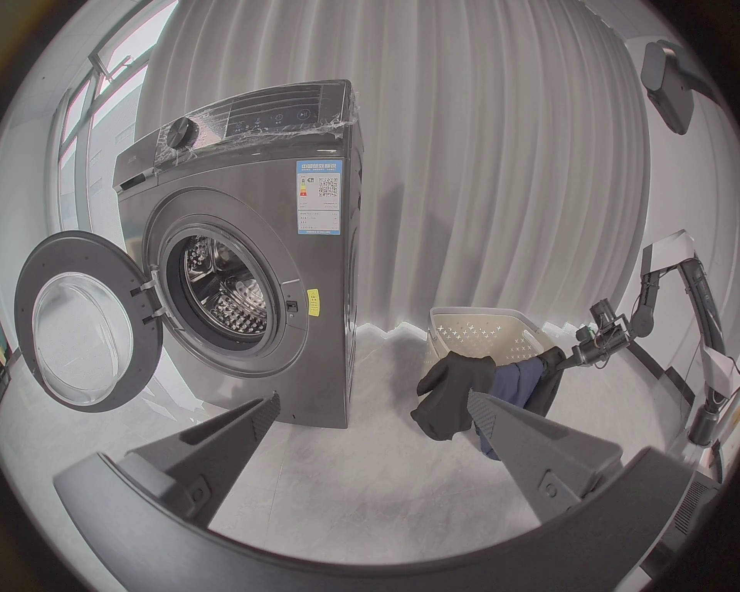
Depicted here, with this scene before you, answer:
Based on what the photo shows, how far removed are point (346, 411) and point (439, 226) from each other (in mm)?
784

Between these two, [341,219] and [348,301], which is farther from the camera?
[348,301]

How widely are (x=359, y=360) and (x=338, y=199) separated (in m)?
0.739

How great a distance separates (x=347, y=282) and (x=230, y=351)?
351 millimetres

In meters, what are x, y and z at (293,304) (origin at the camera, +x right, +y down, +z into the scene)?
(-0.138, 0.016, 0.350)

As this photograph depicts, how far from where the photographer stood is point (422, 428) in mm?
472

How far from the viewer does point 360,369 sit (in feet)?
2.694

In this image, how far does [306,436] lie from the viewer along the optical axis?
530 mm

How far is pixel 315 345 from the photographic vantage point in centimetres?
38.7

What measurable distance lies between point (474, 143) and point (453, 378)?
0.854 metres

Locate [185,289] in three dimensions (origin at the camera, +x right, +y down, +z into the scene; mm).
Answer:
(-479, -16, 407)

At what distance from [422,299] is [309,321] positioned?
0.734 meters

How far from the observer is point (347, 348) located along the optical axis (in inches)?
16.58

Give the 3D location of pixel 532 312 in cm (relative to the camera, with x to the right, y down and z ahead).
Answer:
(97.9, 10.3, 100.0)

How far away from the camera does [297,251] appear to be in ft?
0.986

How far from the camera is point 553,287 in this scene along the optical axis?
0.938m

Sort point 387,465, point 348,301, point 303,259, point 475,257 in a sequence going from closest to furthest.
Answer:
point 303,259, point 348,301, point 387,465, point 475,257

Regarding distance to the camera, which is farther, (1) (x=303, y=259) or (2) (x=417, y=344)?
(2) (x=417, y=344)

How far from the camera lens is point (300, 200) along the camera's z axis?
0.265 metres

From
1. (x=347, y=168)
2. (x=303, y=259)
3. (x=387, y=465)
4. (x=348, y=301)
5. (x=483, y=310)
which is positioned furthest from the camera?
(x=483, y=310)

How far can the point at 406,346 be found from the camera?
38.01 inches

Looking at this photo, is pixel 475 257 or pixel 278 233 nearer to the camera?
pixel 278 233

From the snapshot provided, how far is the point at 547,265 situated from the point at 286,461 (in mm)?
1386
